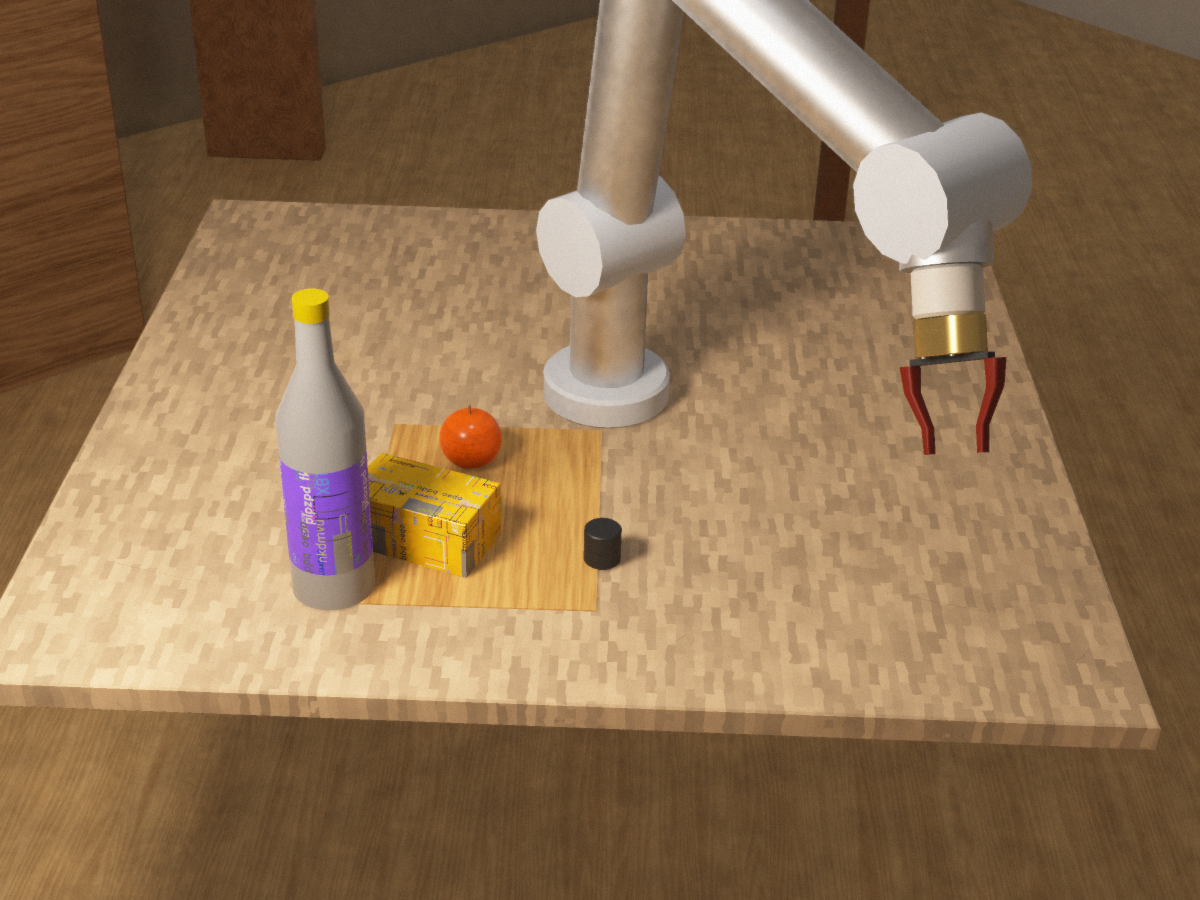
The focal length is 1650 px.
the bottle at <324, 469> depth value: 1.41 meters
the cylinder at <602, 543> vs the spot at pixel <564, 301> closest: The cylinder at <602, 543>
depth at the box at <432, 514>: 1.52 meters
